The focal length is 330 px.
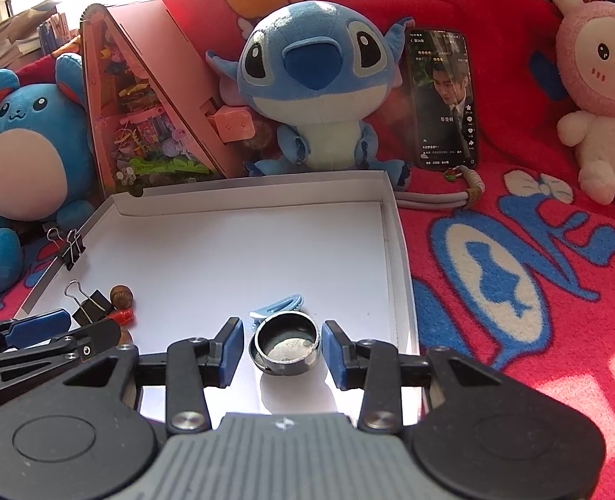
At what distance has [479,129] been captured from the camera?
0.334m

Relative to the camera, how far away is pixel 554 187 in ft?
0.930

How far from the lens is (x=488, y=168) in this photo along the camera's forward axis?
0.330 m

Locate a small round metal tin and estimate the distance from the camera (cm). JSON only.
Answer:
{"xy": [286, 348], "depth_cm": 16.4}

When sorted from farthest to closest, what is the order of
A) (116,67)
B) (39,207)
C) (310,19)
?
(39,207), (116,67), (310,19)

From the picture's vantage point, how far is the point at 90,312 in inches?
8.64

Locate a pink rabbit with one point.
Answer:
(600, 110)

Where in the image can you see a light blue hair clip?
[277, 307]

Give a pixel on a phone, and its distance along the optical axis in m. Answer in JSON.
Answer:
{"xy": [443, 101], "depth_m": 0.319}

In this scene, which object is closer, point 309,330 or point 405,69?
point 309,330

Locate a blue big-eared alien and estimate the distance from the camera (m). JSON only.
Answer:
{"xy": [312, 79], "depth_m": 0.243}

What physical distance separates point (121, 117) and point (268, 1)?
8.15 inches

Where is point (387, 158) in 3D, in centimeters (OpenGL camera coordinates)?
(9.0, 10.1, -35.1)

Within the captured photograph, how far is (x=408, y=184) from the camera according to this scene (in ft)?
0.997

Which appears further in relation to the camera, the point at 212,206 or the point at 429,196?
the point at 212,206

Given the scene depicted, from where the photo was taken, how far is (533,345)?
17.3 centimetres

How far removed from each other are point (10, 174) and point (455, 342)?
0.468 m

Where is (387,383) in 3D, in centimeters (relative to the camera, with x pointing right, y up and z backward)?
(2.0, -3.2, -7.3)

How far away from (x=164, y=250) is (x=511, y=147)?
0.401m

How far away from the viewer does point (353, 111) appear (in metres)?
0.274

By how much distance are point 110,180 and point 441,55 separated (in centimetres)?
40.8

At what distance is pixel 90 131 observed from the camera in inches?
11.22
